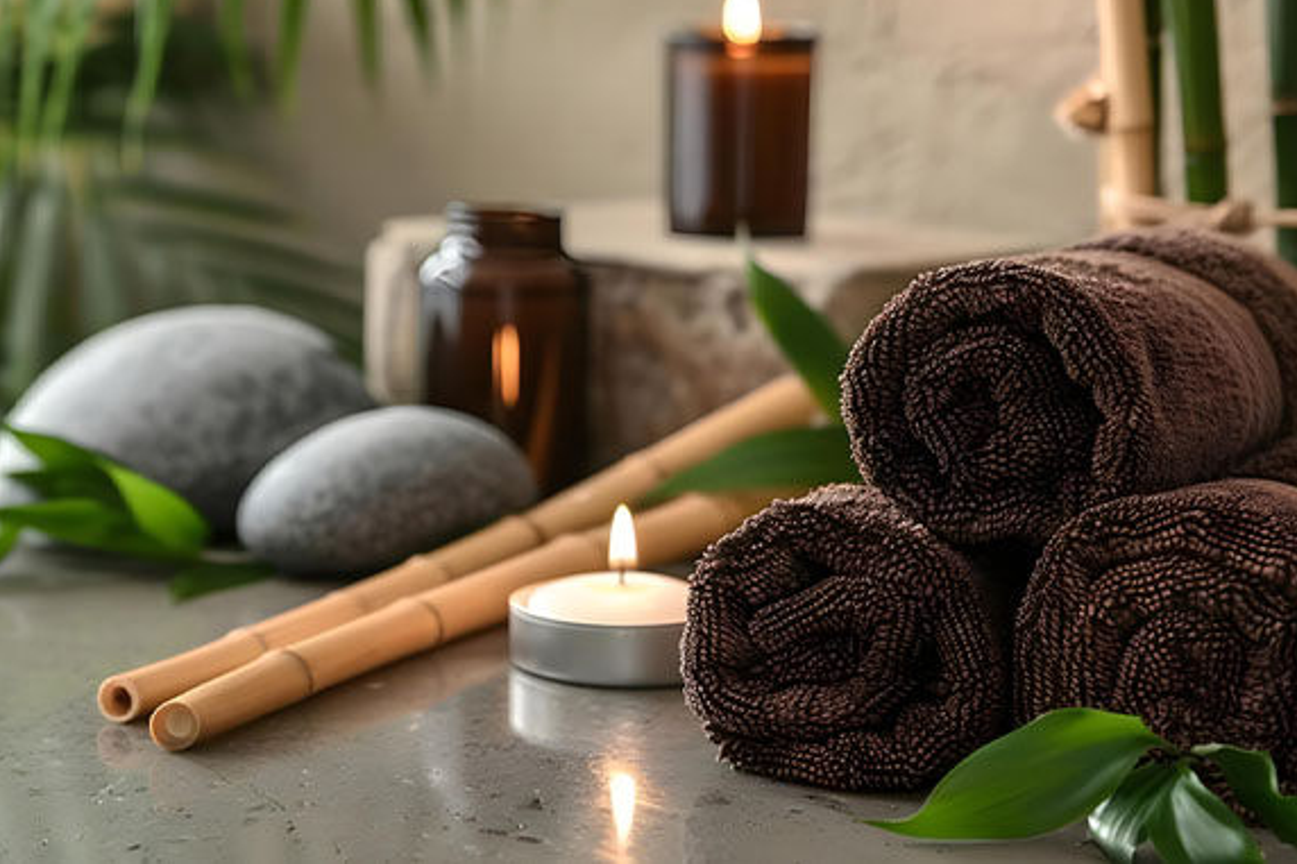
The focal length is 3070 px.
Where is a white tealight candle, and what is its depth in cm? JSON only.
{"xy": [602, 622], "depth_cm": 70.7}
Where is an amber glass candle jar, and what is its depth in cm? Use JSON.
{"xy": [509, 332], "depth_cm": 87.1}
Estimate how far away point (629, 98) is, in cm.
109.5
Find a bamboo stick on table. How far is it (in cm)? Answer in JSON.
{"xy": [470, 552], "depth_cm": 78.4}
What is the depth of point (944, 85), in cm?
96.0
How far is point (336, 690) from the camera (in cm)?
71.0
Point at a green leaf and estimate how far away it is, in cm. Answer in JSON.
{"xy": [1032, 778], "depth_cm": 58.7}
